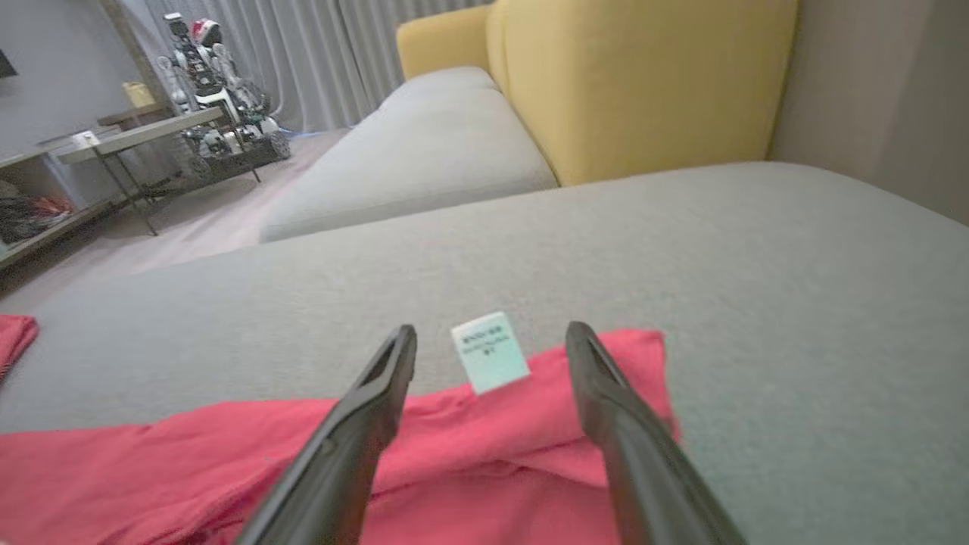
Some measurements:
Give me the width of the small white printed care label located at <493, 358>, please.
2.5 cm
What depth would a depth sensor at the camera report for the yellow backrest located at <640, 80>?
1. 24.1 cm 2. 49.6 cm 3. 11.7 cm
2. 49.6 cm
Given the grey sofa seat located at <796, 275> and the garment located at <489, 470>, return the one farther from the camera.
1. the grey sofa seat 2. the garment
1. the grey sofa seat
